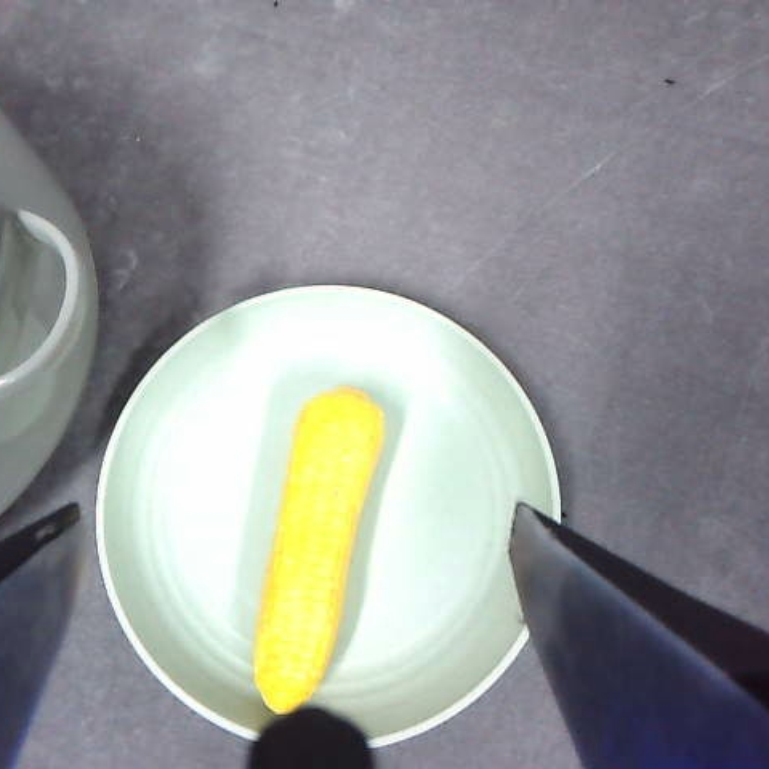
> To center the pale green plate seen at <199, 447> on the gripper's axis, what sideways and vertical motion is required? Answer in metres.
To line the gripper up with the pale green plate seen at <199, 447> in its own frame, it should move 0.048 metres to the left and 0.083 metres down.
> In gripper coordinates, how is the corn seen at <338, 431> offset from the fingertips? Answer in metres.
Using the gripper's own axes, the move from the fingertips to the corn seen at <338, 431> is 0.017 metres to the right, 0.059 metres down and 0.165 metres forward.
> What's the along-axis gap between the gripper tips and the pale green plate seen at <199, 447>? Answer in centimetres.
To be level with the pale green plate seen at <199, 447>, the gripper must still advance 19.8 centimetres.
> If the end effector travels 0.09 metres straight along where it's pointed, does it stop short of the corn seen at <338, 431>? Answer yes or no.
yes
